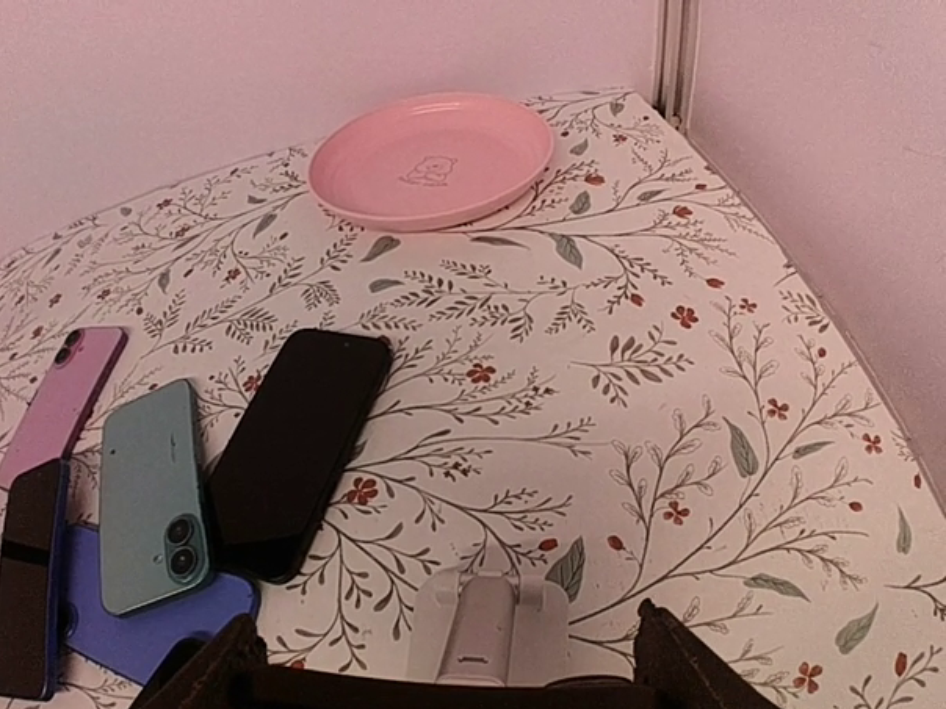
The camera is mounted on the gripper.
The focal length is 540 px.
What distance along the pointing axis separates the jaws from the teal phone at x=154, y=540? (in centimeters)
around 11.5 cm
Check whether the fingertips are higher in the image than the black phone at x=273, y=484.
nope
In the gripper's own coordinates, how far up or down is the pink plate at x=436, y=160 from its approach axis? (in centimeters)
6.8 cm up
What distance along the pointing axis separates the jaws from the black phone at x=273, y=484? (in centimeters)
around 14.8 cm
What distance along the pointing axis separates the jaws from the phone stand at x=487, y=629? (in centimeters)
around 5.0 cm
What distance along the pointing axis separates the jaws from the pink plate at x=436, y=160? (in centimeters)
around 39.3 cm
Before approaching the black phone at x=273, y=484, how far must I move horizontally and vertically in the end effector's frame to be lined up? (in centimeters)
9.0 cm left / 7.5 cm down
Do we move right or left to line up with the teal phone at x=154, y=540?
left
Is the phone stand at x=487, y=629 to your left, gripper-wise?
nope
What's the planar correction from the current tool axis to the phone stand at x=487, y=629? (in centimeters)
1.2 cm right / 6.1 cm down
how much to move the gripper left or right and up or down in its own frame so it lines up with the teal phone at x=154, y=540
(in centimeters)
15.1 cm left / 9.1 cm down
